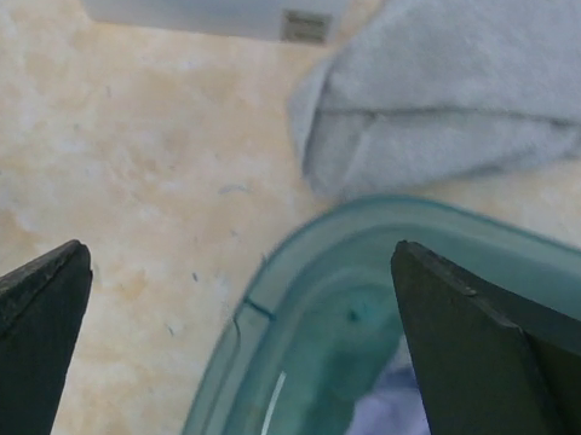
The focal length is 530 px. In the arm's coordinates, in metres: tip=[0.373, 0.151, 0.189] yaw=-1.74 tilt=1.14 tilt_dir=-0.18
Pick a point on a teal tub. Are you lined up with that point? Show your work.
Teal tub: pixel (314, 250)
Where the gripper would land, going straight down: (240, 292)
Gap right in the picture ≈ 0.034 m
Gap up in the picture ≈ 0.014 m
Picture right, in the arm's axes = (cos(yaw), sin(yaw)) = (cos(-1.74), sin(-1.74)) = (-0.168, -0.986)
Picture up, in the arm's axes = (-sin(yaw), cos(yaw)) = (0.986, -0.168)
Move = gap right * picture right + gap up * picture up = 0.034 * (-0.168, -0.986) + 0.014 * (0.986, -0.168) = (0.008, -0.036) m
Goal = tip + move = (0.373, 0.151) + (0.008, -0.036) = (0.381, 0.115) m
Length of the move = sqrt(0.008^2 + (-0.036)^2) = 0.037 m
Lined up (within 0.02 m)? 0.037 >= 0.02, so no
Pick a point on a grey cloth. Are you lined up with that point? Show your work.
Grey cloth: pixel (495, 69)
Where the gripper would land, going straight down: (240, 292)
Gap right in the picture ≈ 0.144 m
Gap up in the picture ≈ 0.121 m
Picture right, in the arm's axes = (cos(yaw), sin(yaw)) = (cos(-1.74), sin(-1.74)) = (-0.168, -0.986)
Picture up, in the arm's axes = (-sin(yaw), cos(yaw)) = (0.986, -0.168)
Move = gap right * picture right + gap up * picture up = 0.144 * (-0.168, -0.986) + 0.121 * (0.986, -0.168) = (0.095, -0.162) m
Goal = tip + move = (0.373, 0.151) + (0.095, -0.162) = (0.468, -0.011) m
Length of the move = sqrt(0.095^2 + (-0.162)^2) = 0.188 m
Lined up (within 0.02 m)? 0.188 >= 0.02, so no
